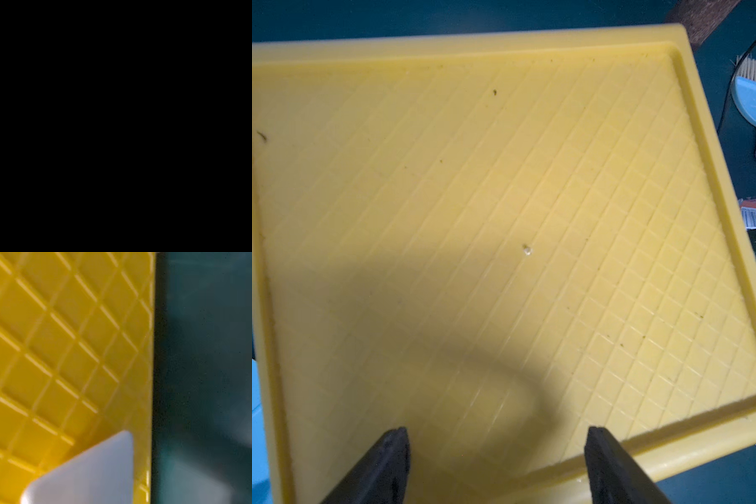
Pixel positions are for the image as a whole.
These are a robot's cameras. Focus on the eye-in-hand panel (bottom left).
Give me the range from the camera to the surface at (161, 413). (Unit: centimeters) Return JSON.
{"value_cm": 11.0}
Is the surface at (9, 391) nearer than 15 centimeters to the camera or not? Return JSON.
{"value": true}
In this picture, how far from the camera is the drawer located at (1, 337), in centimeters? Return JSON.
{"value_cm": 7.1}
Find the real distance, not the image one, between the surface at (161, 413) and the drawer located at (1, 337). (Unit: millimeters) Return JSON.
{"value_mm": 58}
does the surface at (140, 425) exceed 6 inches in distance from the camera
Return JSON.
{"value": false}
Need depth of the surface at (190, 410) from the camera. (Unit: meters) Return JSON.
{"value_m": 0.101}
